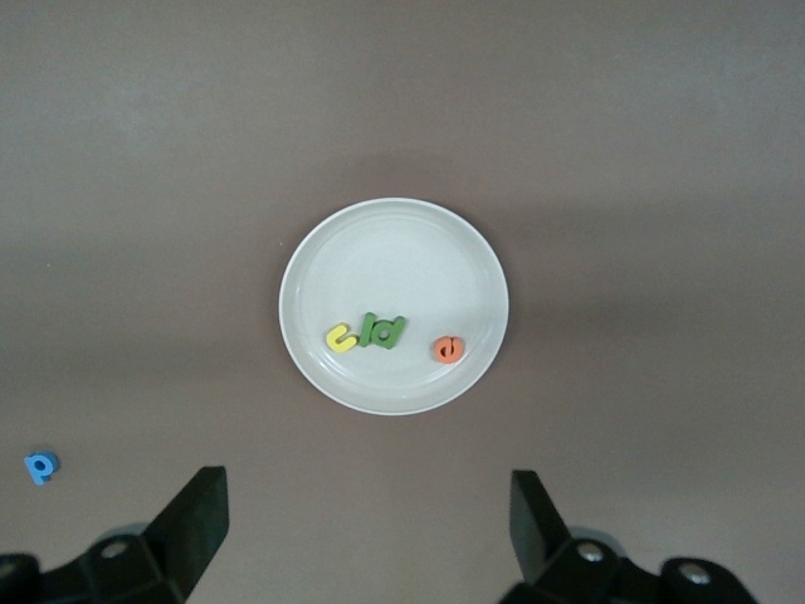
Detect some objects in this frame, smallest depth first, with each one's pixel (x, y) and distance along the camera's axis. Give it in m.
white plate: [419, 261], 0.430 m
green letter: [365, 335], 0.443 m
green letter: [385, 334], 0.449 m
orange letter: [447, 349], 0.450 m
blue letter p: [43, 466], 0.488 m

